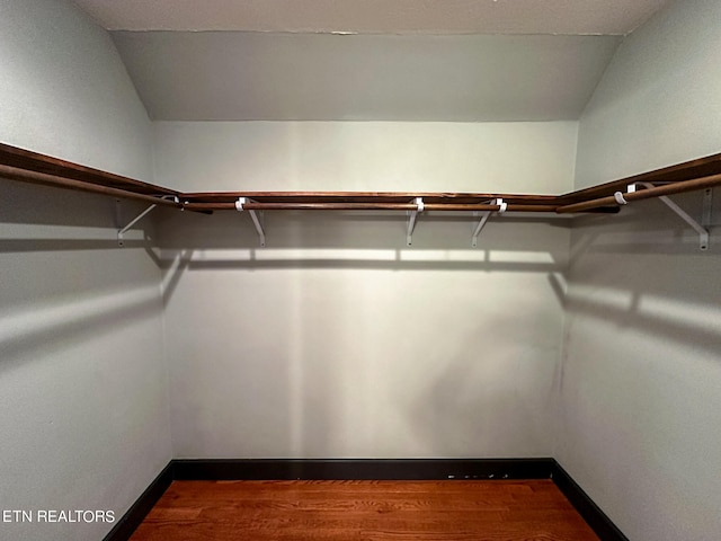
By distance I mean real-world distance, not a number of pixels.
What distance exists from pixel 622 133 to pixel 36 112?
224 cm

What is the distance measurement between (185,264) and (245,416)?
92 cm

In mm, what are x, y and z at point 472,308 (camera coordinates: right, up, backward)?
(626, -211, -1809)

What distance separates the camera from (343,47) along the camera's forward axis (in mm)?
1420

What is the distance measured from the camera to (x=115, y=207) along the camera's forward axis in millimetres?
1416

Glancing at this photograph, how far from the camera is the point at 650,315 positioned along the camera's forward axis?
4.22 feet

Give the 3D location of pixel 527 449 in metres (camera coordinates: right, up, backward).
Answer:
(0.97, -1.04, -1.88)

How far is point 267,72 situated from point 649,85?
160 centimetres

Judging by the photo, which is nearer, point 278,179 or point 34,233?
point 34,233

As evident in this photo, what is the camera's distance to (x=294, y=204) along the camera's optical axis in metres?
1.48

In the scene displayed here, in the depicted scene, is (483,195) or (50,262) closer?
(50,262)

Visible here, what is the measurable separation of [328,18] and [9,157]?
1.14 meters

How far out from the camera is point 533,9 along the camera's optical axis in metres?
1.22

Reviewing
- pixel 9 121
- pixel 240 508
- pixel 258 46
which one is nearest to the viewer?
pixel 9 121

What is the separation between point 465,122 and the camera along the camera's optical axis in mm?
1710

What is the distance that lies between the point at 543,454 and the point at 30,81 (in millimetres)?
2846

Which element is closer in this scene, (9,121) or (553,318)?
(9,121)

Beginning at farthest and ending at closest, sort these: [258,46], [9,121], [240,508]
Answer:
[240,508] > [258,46] > [9,121]

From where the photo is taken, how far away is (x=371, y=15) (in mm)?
1261

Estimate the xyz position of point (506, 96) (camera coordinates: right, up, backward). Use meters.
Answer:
(0.72, 0.86, -1.59)

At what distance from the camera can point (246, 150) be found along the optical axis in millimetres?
1725

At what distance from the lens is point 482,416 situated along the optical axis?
1861 millimetres

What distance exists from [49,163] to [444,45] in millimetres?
1482
